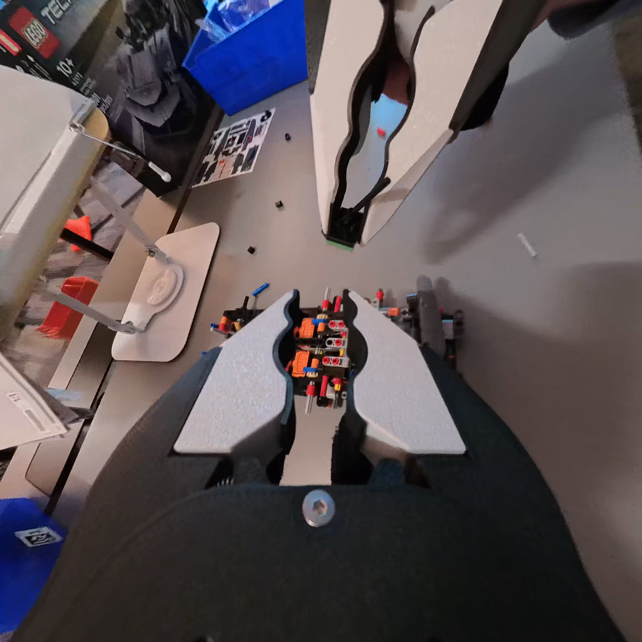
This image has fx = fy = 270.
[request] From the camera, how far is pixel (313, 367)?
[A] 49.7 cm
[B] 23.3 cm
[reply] [B] 23.3 cm
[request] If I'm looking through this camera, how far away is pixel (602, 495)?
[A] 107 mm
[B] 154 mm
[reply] [B] 154 mm
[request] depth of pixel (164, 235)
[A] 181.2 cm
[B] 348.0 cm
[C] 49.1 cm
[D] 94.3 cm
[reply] [C] 49.1 cm
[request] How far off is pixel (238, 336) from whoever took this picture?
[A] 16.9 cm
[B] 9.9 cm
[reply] [B] 9.9 cm
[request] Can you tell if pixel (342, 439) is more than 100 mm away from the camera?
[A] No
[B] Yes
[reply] [B] Yes
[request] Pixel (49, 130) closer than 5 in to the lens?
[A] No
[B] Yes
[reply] [A] No
